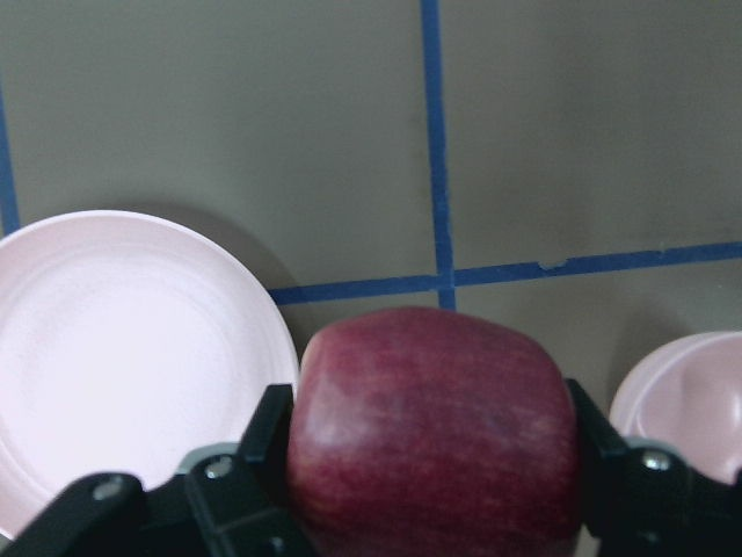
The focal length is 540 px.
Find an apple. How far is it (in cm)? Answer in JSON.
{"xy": [434, 435], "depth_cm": 11.1}
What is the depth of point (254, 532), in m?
0.082
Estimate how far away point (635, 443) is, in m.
0.114
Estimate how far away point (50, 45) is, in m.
0.293
